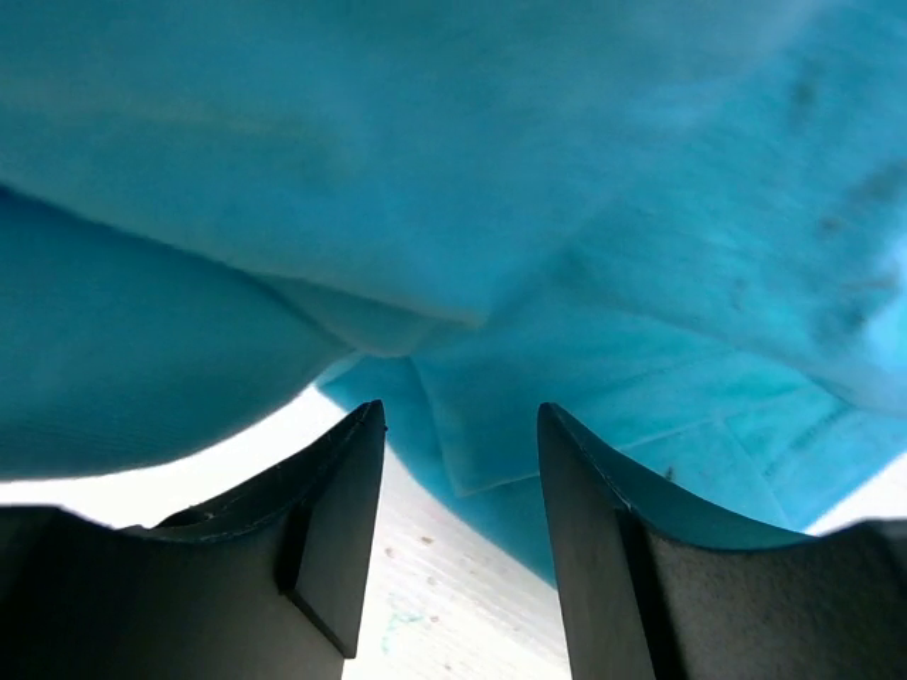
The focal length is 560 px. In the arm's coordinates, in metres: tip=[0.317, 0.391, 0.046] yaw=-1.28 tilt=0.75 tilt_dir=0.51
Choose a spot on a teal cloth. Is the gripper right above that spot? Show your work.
Teal cloth: at (625, 213)
Where the gripper would land: (474, 398)
Offset right in the picture ≈ 0.042 m
Offset up in the picture ≈ 0.054 m
Picture right, in the arm's axes = (cos(yaw), sin(yaw)) = (cos(-1.28), sin(-1.28)) = (0.287, -0.958)
Picture up, in the arm's axes = (-sin(yaw), cos(yaw)) = (0.958, 0.287)
Move = offset right × picture right + offset up × picture up = 0.042 × (0.287, -0.958) + 0.054 × (0.958, 0.287) = (0.064, -0.025) m
New position = tip + move = (0.317, 0.391) + (0.064, -0.025) = (0.381, 0.366) m
Distance to move = √(0.064² + (-0.025)²) = 0.069 m
Lined up (within 0.02 m)? 0.069 ≥ 0.02, so no
